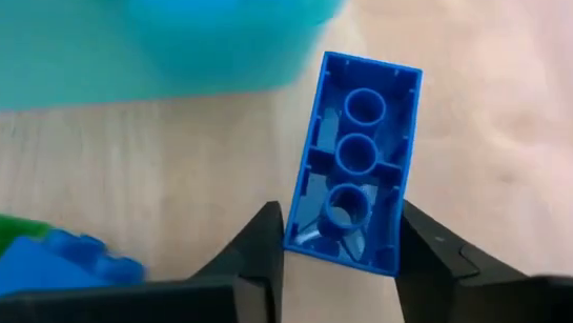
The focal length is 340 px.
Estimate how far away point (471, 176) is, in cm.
14.6
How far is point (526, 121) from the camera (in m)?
0.158
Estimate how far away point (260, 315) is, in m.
0.061
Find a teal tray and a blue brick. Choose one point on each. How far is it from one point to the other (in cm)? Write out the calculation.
Teal tray: pixel (74, 41), depth ≈ 10.0 cm
Blue brick: pixel (343, 229), depth ≈ 9.0 cm
Gap across the image ≈ 9.5 cm
Depth gap = 10.0 − 9.0 = 1.0 cm
Total distance = √(gap across the image² + depth gap²) = √(9.5² + 1.0²) = 9.6 cm
